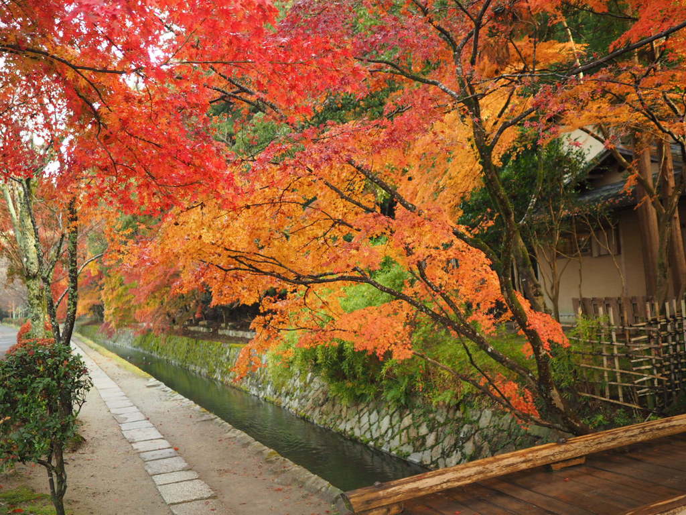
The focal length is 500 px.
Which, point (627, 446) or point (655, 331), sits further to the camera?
point (655, 331)

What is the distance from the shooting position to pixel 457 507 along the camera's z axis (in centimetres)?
440

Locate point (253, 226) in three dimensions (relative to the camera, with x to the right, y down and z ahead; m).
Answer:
(-1.19, -0.41, 6.65)

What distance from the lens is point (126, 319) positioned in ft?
86.9

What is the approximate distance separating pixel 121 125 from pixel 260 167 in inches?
68.1

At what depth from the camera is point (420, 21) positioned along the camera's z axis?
6.20m

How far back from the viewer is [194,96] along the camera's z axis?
527 centimetres

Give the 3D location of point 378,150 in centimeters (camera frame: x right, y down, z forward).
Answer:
(45, -136, 636)

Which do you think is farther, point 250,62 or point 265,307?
point 265,307

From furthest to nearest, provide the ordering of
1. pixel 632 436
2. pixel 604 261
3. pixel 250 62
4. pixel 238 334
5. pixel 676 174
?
pixel 238 334 → pixel 604 261 → pixel 676 174 → pixel 632 436 → pixel 250 62

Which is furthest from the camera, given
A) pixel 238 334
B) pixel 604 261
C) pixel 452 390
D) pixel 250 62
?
pixel 238 334

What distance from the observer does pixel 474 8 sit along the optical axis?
7.10 meters

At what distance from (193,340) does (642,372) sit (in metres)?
19.7

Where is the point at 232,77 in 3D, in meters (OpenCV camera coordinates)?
(-1.50, -2.45, 6.81)

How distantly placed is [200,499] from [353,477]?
3981mm

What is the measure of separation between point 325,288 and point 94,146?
5022 mm

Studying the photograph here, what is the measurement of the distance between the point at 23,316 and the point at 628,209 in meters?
57.8

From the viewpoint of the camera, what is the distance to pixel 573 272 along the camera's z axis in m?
14.4

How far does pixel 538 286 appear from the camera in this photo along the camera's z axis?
7582 millimetres

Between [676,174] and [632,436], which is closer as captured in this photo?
[632,436]

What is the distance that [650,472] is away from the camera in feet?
16.0

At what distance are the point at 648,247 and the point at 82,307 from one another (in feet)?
99.8

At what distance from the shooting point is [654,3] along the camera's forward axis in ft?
21.1
